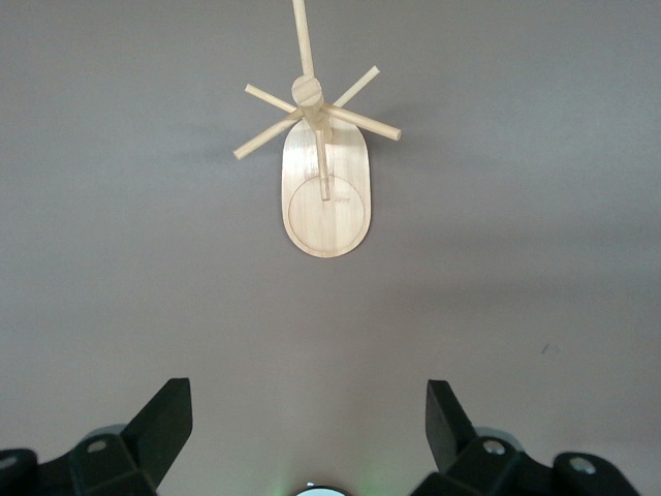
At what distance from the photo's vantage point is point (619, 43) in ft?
1.914

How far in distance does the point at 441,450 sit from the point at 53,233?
2.364ft

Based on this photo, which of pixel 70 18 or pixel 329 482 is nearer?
pixel 70 18

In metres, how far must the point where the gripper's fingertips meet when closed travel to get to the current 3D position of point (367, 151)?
0.497

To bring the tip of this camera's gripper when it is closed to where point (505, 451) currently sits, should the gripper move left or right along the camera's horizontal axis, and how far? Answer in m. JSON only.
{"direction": "right", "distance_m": 0.055}

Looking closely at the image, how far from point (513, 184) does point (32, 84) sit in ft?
2.489

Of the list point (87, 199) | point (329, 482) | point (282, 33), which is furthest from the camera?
point (329, 482)

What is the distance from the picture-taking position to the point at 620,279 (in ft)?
2.088

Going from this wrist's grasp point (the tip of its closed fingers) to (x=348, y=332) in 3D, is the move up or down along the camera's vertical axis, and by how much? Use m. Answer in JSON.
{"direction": "down", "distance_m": 0.069}

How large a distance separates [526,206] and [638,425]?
429mm

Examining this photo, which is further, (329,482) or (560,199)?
(329,482)

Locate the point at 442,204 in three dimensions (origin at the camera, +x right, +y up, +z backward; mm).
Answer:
(170, 75, -625)

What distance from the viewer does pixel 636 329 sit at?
64.9 cm

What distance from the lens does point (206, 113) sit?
2.010 feet

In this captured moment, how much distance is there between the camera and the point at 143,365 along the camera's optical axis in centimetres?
67.9

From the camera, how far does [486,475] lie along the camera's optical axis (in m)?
0.094

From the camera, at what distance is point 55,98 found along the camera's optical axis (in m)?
0.614

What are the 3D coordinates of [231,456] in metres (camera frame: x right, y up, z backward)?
(-0.180, -0.360, -0.703)

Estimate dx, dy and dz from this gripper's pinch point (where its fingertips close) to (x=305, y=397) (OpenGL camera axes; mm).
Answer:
(-38, -185, -517)

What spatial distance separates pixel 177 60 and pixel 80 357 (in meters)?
0.515

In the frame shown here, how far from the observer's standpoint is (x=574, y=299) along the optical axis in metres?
0.643

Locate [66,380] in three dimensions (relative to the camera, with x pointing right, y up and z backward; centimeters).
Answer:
(-46.2, -22.2, -68.6)

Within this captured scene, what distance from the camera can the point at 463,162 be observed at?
61.5 cm

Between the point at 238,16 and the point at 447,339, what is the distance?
599mm

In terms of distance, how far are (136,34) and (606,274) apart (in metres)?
0.820

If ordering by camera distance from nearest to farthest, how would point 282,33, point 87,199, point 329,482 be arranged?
point 282,33 → point 87,199 → point 329,482
